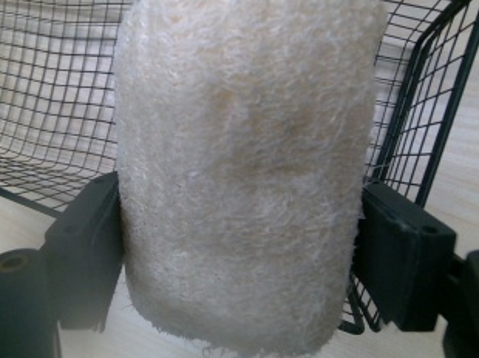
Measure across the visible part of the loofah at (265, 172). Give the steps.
Real size: about 5.3 cm
Opposite edges: (118, 172), (363, 172)
Size in pixels = 363 - 118 = 245 px
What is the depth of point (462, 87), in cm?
12.2
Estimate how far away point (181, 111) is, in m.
0.06
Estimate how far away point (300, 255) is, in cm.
6.8
